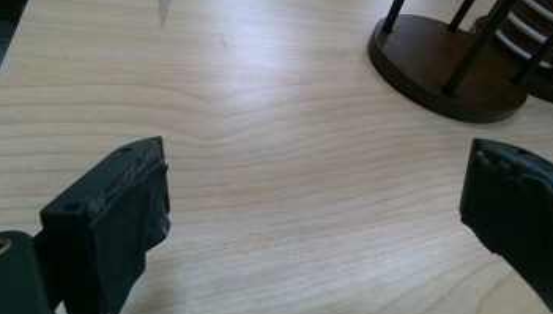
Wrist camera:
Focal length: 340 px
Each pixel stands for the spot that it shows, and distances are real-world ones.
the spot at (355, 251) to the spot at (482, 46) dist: 128 mm
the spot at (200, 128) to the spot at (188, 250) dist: 59 mm
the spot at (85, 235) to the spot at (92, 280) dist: 10 mm
